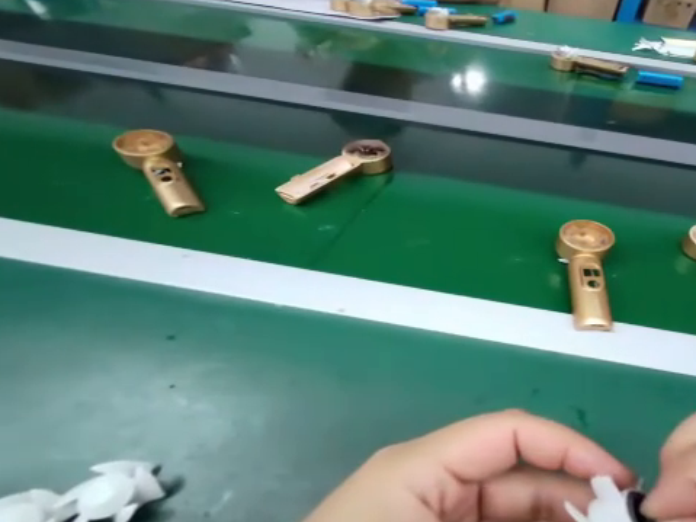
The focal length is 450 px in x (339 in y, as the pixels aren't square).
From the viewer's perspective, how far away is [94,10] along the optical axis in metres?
0.955

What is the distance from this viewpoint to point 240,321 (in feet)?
1.090

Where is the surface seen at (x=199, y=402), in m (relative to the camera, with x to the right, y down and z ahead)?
(-0.075, 0.103, 0.294)

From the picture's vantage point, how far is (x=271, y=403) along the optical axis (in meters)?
0.282

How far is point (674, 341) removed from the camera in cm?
24.1

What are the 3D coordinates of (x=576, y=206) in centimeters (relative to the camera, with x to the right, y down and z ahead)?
(21.2, -7.0, 39.0)

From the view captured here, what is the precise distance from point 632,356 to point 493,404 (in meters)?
0.095

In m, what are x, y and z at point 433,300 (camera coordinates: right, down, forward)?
(0.058, 0.036, 0.312)

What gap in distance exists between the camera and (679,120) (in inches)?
57.91

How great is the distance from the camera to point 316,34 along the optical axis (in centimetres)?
92.6

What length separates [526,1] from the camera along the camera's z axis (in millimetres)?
1784

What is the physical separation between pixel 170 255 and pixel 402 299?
0.175m

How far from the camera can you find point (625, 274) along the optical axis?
1.060 feet

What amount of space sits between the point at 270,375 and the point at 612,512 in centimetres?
21.9

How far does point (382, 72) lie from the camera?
126.0 centimetres
